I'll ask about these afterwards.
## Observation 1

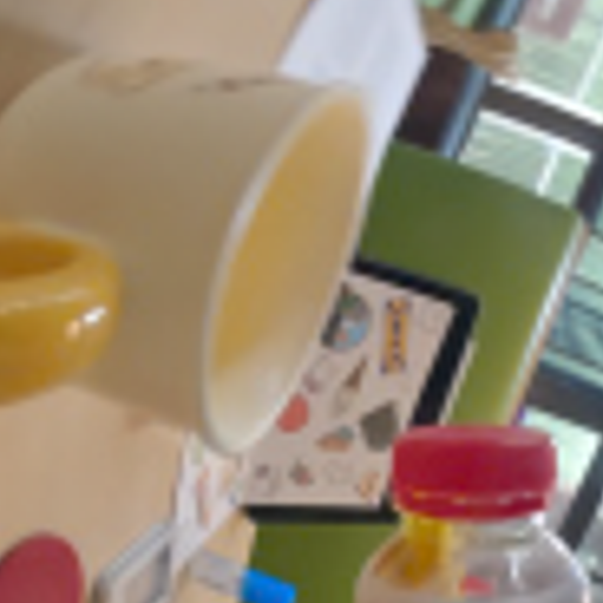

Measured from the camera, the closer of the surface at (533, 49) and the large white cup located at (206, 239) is the large white cup located at (206, 239).
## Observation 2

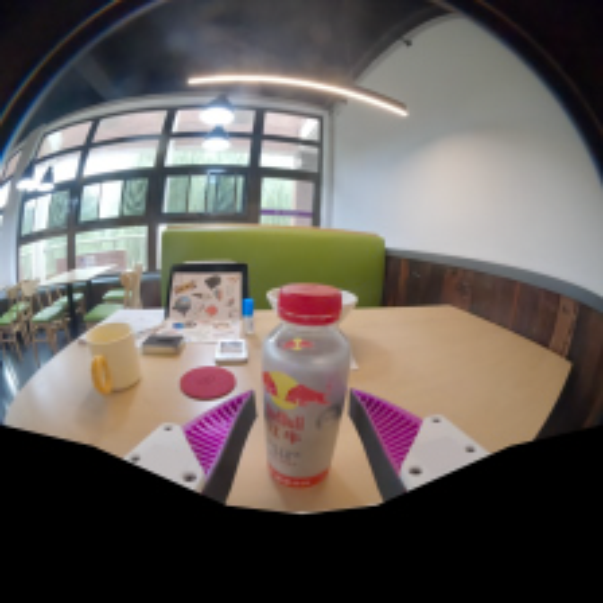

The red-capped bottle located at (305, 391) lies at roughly 12.8cm from the camera.
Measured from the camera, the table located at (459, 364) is 39.2cm away.
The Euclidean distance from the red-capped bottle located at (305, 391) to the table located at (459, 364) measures 42.2cm.
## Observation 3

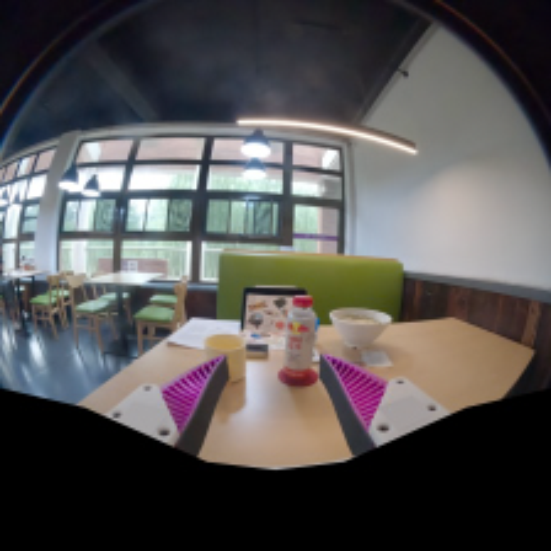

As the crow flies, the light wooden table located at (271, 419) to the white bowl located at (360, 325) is 35.4cm.
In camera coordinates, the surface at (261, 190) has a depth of 313.8cm.
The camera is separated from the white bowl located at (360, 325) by 53.9cm.
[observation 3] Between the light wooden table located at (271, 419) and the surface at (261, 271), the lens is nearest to the light wooden table located at (271, 419).
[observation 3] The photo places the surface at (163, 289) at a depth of 263.7cm.
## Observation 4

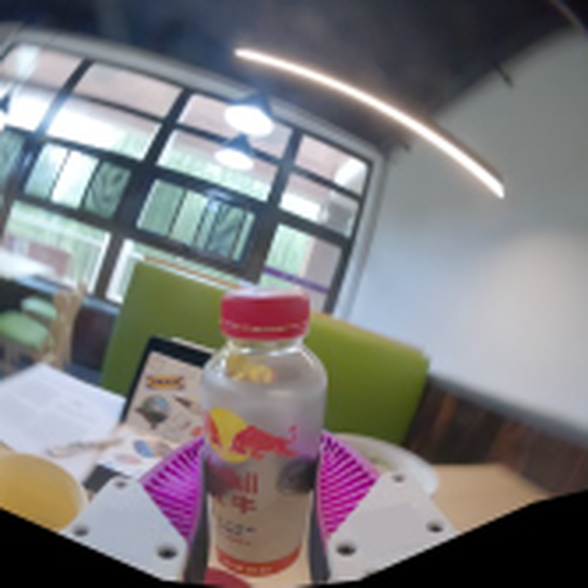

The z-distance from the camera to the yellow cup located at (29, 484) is 13.5cm.
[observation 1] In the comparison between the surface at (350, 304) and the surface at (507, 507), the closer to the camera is the surface at (507, 507).
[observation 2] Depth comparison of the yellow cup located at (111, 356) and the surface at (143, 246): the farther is the surface at (143, 246).
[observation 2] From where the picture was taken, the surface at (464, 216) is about 94.1cm away.
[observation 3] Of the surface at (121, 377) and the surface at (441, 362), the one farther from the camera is the surface at (441, 362).
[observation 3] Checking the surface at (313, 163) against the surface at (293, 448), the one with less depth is the surface at (293, 448).
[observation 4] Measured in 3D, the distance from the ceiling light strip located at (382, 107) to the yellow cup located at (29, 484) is 123.5cm.
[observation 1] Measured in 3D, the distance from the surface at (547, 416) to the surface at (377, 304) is 265.0cm.
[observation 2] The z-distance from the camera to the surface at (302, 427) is 13.5cm.
